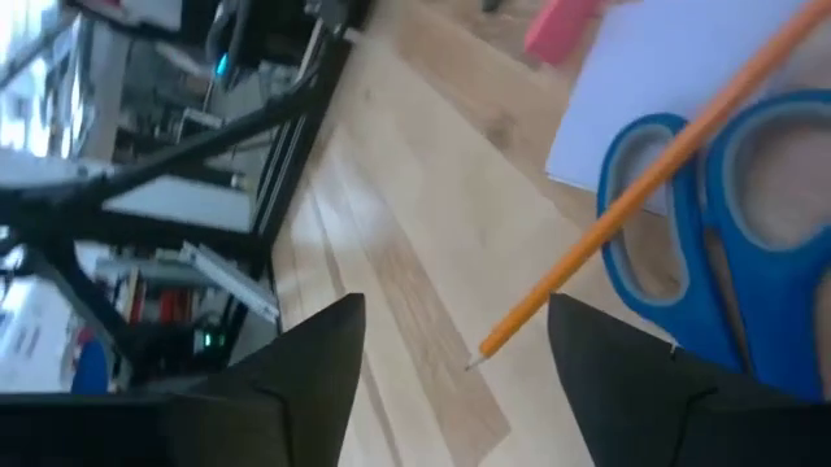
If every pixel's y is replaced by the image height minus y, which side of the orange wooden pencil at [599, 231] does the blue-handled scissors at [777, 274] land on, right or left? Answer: right
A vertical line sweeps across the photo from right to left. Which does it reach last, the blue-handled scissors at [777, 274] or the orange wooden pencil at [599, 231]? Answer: the orange wooden pencil
